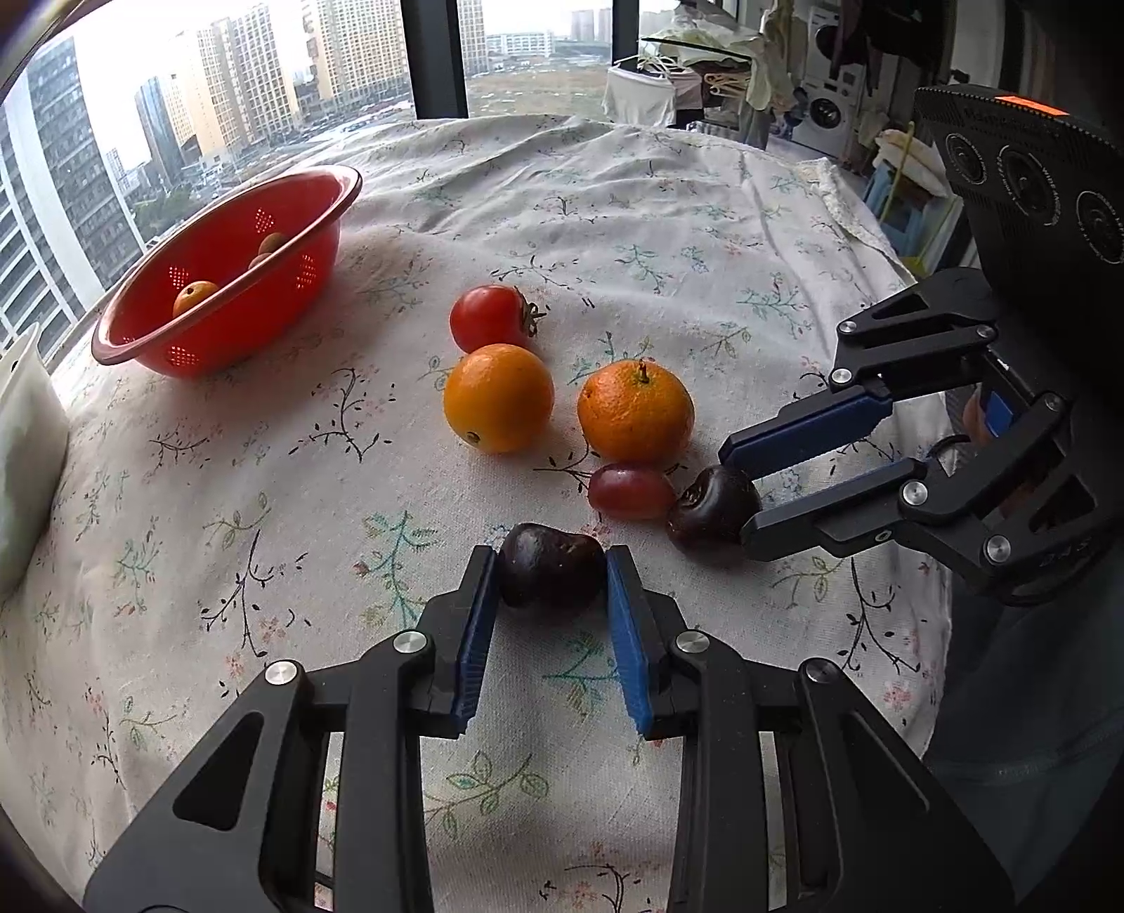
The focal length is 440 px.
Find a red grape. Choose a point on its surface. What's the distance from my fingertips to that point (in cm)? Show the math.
Where the fingertips would meet: at (548, 565), depth ≈ 13.1 cm
Red grape: at (629, 490), depth ≈ 14.8 cm
Forward = object depth - fingertip depth = 14.8 - 13.1 = 1.7 cm
Right of the fingertips ≈ 2.8 cm
Down from the fingertips ≈ -2.1 cm
Distance = √(forward² + right² + down²) = √(1.7² + 2.8² + (-2.1)²) = 3.9 cm
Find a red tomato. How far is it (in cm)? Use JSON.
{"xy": [489, 318], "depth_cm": 18.8}
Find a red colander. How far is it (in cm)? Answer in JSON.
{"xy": [224, 272], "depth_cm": 27.4}
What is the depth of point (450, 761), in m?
0.11
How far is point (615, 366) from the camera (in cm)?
16.3
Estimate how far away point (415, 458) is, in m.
0.18
